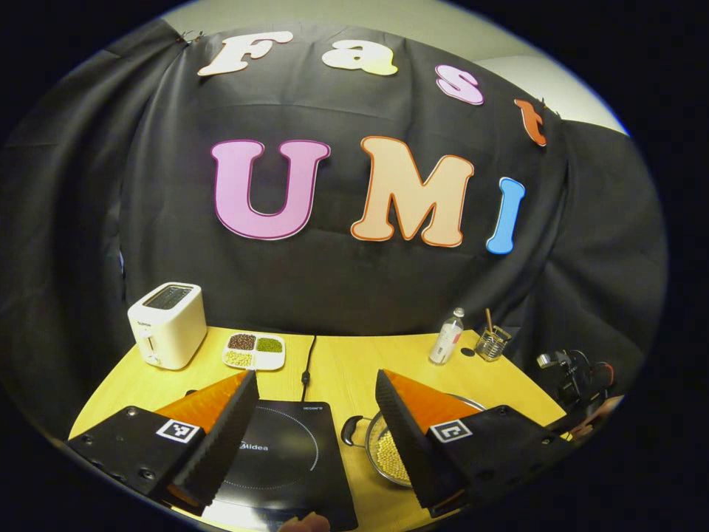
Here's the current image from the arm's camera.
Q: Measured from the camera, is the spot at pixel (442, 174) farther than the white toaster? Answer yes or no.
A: yes
